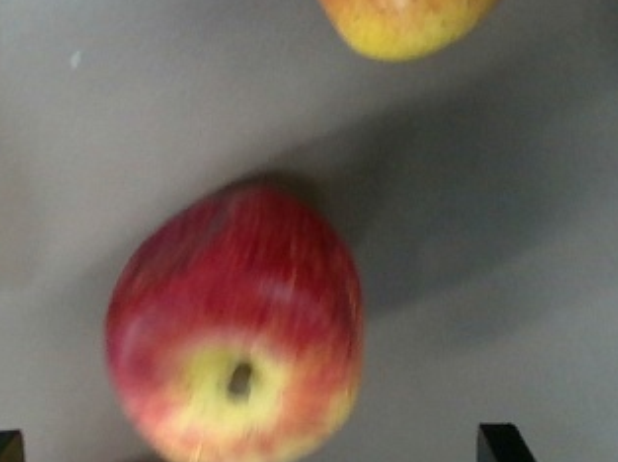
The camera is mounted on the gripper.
The image puts the spot at (x=464, y=186) at a depth of 9.1 in.
Between the spot at (x=168, y=445) and the spot at (x=512, y=346), the nearer to the camera turns out to be the spot at (x=168, y=445).
Relative to the camera, the spot at (x=399, y=178) sits at a depth of 9.1 in.
The distance of the spot at (x=204, y=16) from the apple near (x=235, y=330) is about 3.4 in.
Looking through the camera, the spot at (x=431, y=101) is about 8.6 in away.
